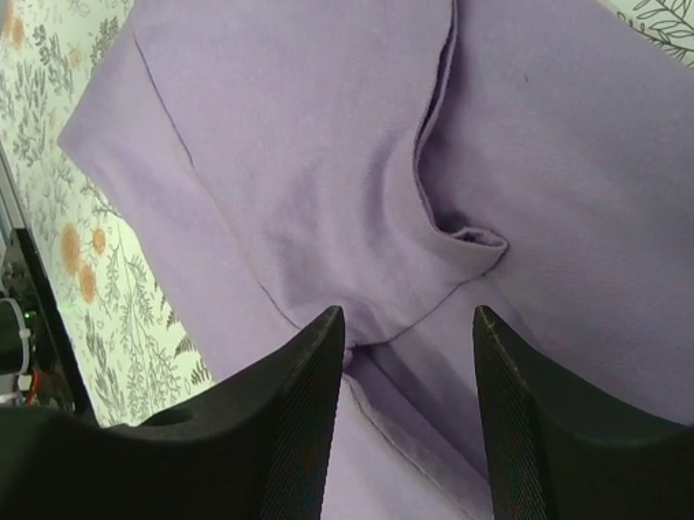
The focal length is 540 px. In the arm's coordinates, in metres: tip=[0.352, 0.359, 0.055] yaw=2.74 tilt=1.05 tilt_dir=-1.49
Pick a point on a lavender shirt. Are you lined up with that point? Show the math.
Lavender shirt: pixel (315, 119)
Going straight down, the gripper lands at: (480, 306)
Offset right in the picture ≈ -0.070 m
Offset up in the picture ≈ 0.070 m
Picture right, in the arm's axes = (cos(yaw), sin(yaw)) = (cos(2.74), sin(2.74)) = (-0.920, 0.391)
Picture up, in the arm's axes = (-sin(yaw), cos(yaw)) = (-0.391, -0.920)
Move = offset right * picture right + offset up * picture up = -0.070 * (-0.920, 0.391) + 0.070 * (-0.391, -0.920) = (0.037, -0.092) m
Target = tip + move = (0.352, 0.359) + (0.037, -0.092) = (0.389, 0.267) m
Distance to move = sqrt(0.037^2 + (-0.092)^2) = 0.099 m
Lined up (within 0.02 m)? 0.099 >= 0.02, so no
